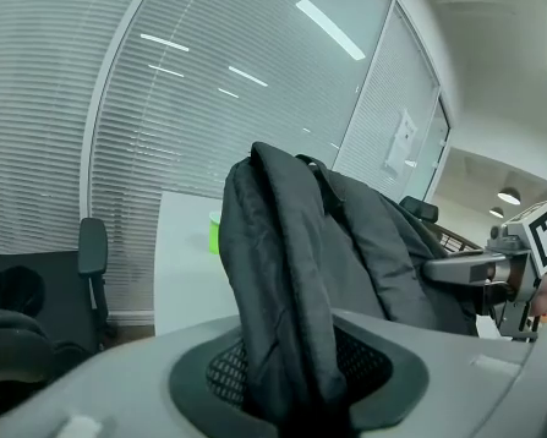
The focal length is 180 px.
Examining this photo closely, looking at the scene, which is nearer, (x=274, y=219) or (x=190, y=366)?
(x=190, y=366)

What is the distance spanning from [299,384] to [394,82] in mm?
1555

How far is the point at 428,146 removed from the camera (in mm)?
1585

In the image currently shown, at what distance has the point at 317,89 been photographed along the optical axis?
0.750m

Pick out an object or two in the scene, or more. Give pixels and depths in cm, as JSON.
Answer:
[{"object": "backpack", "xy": [300, 315], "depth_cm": 8.5}]

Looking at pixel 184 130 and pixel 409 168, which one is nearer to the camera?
pixel 184 130

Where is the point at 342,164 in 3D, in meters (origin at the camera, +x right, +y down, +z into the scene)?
(0.393, -0.319, 1.002)

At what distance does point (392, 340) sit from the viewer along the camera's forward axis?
0.060 m

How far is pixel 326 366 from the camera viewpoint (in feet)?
0.242

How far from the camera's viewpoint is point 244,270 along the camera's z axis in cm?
10.1

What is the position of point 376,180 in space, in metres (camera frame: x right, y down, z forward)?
(0.761, -0.293, 1.239)

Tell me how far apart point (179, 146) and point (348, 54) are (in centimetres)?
92.9

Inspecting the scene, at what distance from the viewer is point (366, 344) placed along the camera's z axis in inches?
2.61

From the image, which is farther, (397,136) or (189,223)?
(397,136)

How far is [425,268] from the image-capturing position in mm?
165

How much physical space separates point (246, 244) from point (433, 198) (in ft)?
11.335

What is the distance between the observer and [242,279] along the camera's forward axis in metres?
0.099

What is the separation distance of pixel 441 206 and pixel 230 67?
11.286ft
